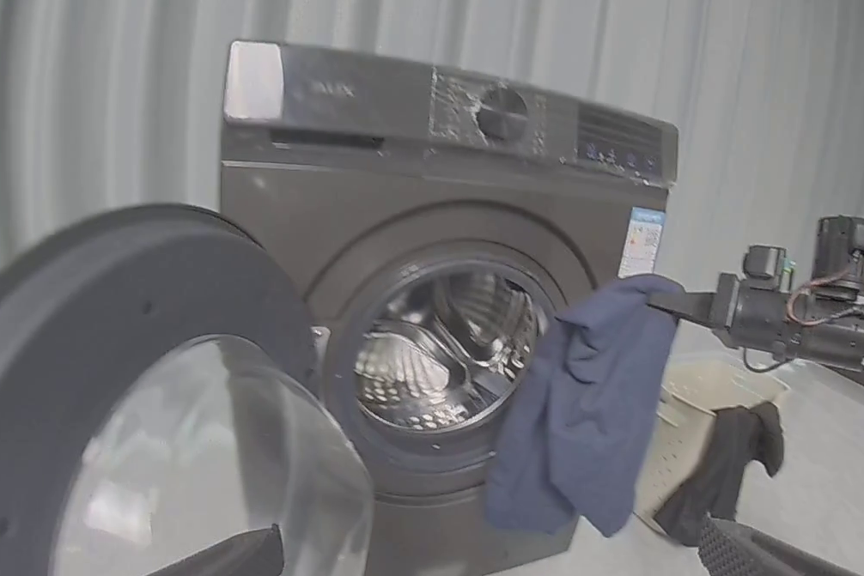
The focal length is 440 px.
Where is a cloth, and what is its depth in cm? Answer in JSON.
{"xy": [576, 430], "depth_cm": 43.3}
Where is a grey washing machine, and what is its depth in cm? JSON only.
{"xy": [433, 210], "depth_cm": 51.2}
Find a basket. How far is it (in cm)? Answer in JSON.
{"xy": [673, 457], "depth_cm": 89.7}
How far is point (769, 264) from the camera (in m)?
0.37
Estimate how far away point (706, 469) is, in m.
0.82
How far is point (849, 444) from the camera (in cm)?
141.3
